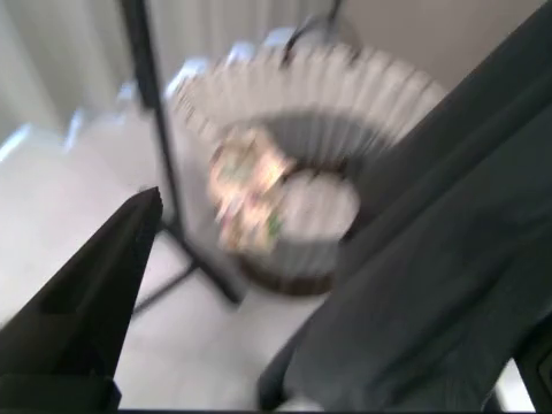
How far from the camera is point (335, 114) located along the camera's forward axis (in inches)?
31.98

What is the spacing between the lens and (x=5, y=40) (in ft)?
2.808

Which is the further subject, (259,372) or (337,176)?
(259,372)

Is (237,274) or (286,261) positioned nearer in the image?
(286,261)

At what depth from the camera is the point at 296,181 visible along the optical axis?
20.44 inches

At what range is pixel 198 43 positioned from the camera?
50.56 inches

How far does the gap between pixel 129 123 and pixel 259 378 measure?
0.852m

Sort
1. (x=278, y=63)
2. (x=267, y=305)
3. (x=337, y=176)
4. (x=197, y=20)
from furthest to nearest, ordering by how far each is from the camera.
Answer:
(x=197, y=20) → (x=267, y=305) → (x=278, y=63) → (x=337, y=176)

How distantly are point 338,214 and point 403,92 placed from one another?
0.972 feet

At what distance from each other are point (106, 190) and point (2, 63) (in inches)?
15.06

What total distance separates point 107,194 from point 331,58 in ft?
2.260

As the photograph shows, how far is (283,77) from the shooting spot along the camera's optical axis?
0.721 meters

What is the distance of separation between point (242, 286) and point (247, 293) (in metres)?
0.021

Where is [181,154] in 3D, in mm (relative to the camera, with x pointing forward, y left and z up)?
(1108, 280, 155)

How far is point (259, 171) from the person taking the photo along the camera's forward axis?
499 mm

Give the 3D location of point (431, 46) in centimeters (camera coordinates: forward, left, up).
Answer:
(120.7, -50.5, 52.0)

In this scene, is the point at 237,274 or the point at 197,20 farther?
the point at 197,20

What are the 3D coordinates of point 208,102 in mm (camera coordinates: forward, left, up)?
(700, 125, 195)

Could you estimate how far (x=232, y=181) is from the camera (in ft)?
1.646

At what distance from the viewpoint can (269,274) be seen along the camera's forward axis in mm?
791

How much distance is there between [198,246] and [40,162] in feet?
1.738

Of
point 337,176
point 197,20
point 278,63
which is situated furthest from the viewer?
point 197,20

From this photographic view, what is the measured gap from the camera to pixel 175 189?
0.731 m
